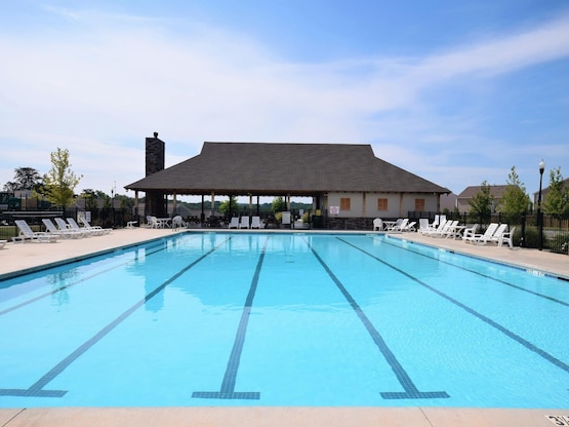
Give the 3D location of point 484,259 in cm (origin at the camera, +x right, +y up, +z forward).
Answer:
(610, -139, 1192)

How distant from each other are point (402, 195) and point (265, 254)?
15.7 metres

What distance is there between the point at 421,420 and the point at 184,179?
24.7 meters

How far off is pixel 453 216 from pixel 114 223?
23118 millimetres

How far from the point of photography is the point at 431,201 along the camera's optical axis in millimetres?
27067

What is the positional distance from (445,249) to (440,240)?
3.58 meters

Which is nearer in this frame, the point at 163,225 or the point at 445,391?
the point at 445,391

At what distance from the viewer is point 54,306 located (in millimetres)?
6681

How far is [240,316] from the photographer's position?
622 centimetres

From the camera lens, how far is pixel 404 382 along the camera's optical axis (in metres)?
3.97

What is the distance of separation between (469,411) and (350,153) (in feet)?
93.7

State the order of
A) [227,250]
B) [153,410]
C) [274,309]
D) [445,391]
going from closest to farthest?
[153,410] < [445,391] < [274,309] < [227,250]

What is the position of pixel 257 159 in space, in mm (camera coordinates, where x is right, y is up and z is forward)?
(-1987, 4018, 29034)

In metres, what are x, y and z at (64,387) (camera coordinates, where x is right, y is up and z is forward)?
(-2.11, -1.66, 3.71)

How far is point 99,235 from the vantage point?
1857 centimetres

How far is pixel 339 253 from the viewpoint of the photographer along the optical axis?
1459cm

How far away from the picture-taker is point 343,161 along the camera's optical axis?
96.3 feet

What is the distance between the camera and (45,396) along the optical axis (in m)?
3.53

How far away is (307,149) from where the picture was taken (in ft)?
101

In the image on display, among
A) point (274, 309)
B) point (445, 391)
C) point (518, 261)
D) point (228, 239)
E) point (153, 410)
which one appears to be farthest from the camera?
point (228, 239)

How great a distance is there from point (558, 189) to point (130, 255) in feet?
97.8

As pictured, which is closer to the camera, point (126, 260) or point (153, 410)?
point (153, 410)

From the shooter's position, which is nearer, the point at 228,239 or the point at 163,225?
the point at 228,239
